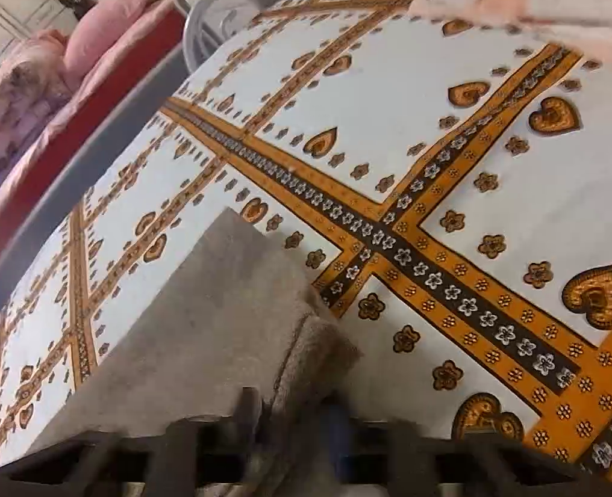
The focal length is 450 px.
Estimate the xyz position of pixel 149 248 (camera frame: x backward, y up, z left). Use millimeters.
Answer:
(-339, 2, 122)

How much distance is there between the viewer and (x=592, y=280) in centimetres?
13.6

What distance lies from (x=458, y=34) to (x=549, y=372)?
0.238 m

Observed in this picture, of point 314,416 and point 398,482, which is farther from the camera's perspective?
point 314,416

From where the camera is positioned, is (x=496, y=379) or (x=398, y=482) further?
(x=496, y=379)

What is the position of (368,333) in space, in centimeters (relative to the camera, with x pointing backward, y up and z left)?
(-18.0, -3.4, -2.5)

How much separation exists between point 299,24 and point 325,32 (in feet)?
0.289

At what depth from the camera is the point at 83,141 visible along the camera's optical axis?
1073mm

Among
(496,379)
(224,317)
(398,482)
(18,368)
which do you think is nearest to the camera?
(398,482)

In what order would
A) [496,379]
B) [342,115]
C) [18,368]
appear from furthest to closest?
[18,368] → [342,115] → [496,379]

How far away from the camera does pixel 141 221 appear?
388 millimetres

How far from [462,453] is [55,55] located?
5.016 ft

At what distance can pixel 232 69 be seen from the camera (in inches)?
19.55

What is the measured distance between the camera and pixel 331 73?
33.4 centimetres

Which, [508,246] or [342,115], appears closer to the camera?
[508,246]

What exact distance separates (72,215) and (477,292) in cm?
58.3

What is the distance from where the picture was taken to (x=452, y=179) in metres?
0.200

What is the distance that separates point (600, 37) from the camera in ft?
0.616

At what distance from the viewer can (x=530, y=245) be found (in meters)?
0.159

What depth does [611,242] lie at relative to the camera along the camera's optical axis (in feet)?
0.454

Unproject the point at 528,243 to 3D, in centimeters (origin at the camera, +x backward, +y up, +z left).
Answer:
(-16.0, 0.3, -8.6)

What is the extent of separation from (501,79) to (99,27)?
1.291 metres

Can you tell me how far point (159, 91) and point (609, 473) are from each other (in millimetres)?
1184
